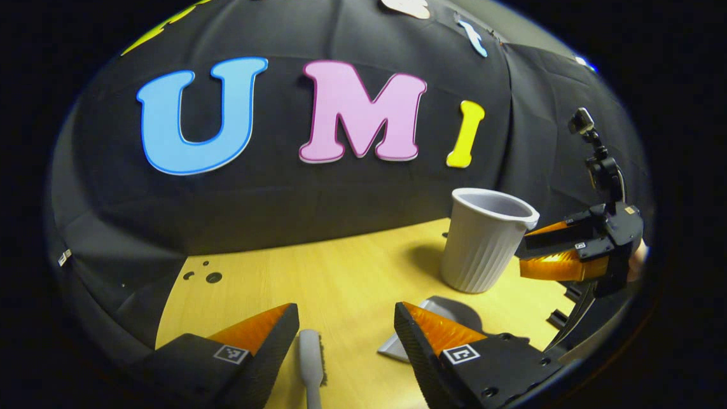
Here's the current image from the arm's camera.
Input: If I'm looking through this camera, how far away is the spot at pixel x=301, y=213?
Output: 53.7 cm.
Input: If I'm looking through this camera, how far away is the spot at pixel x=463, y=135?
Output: 61.6 cm.
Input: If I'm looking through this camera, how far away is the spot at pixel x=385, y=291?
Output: 47.5 cm.
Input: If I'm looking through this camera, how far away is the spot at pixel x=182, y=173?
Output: 32.3 cm.
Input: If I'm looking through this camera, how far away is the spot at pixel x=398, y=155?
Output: 54.2 cm.
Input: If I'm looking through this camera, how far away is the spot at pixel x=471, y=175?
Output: 73.3 cm.
